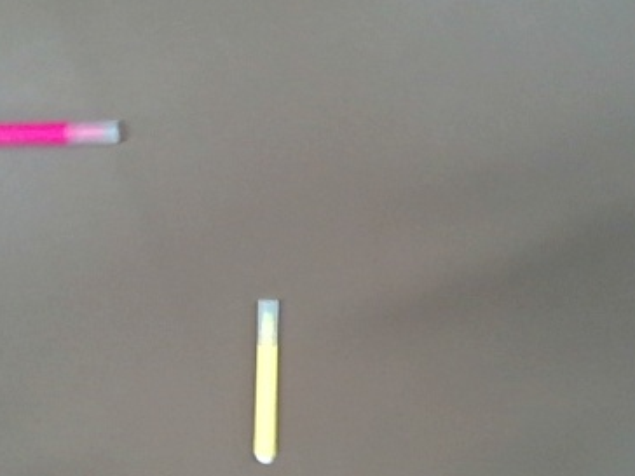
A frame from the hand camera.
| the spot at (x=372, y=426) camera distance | 531 millimeters |
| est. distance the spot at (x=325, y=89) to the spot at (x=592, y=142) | 198 millimeters |
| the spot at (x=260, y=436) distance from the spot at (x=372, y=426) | 89 millimeters |
